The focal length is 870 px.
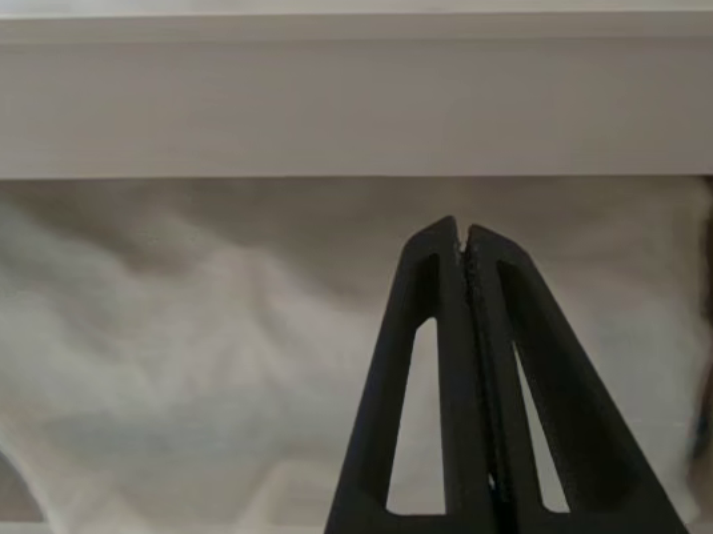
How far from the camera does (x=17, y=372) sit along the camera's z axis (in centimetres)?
76.3

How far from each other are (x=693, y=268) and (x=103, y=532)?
56.5 centimetres

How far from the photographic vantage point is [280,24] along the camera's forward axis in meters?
0.429

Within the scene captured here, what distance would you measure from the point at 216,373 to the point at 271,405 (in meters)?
0.055

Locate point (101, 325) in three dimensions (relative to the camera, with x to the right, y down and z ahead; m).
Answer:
(-0.217, 0.050, 0.751)

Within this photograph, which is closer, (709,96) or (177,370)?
(709,96)

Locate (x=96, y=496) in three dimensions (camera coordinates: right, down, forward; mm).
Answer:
(-230, 204, 772)

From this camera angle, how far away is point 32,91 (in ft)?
1.524

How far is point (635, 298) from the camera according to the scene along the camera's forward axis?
0.707 meters

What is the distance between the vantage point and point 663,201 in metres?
0.723

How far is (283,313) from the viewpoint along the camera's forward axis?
2.336ft

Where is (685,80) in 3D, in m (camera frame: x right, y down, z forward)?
(0.169, -0.095, 0.436)

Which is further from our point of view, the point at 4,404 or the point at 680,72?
the point at 4,404

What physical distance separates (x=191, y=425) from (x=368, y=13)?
1.525 ft

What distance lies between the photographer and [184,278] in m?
0.730

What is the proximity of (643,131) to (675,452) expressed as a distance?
0.378 meters

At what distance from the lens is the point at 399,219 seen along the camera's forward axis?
73.2 cm

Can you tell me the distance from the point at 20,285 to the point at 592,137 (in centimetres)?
51.9

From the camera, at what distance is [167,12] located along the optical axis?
0.433 meters

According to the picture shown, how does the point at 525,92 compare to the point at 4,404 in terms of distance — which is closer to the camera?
the point at 525,92

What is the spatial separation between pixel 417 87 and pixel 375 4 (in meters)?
0.047
